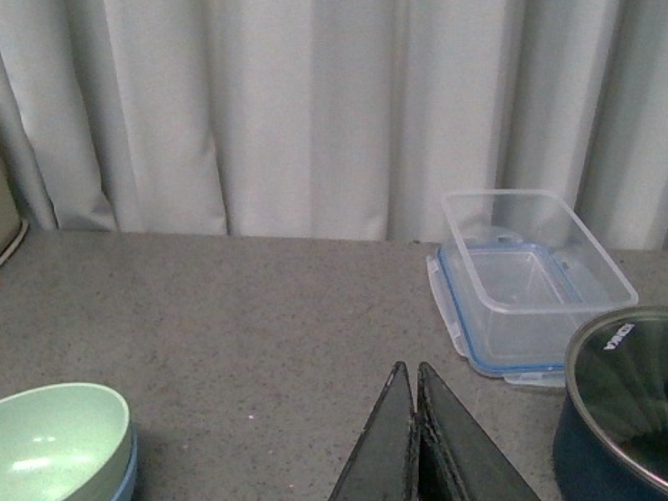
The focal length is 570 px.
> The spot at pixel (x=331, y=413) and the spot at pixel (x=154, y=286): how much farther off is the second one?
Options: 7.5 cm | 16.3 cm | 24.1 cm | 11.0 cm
16.3 cm
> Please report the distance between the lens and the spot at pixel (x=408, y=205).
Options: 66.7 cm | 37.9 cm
66.7 cm
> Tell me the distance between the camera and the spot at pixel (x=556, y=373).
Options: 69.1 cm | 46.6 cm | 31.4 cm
46.6 cm
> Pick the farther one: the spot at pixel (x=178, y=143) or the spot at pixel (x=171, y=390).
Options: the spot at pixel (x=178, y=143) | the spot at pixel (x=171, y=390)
the spot at pixel (x=178, y=143)
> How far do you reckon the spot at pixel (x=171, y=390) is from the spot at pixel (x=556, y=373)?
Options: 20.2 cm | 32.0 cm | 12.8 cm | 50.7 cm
32.0 cm
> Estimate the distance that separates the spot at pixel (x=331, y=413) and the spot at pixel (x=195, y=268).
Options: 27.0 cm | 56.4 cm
27.0 cm
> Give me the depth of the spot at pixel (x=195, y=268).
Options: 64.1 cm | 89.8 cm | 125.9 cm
64.1 cm
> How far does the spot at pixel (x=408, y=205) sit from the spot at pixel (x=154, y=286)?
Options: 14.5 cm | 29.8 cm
29.8 cm
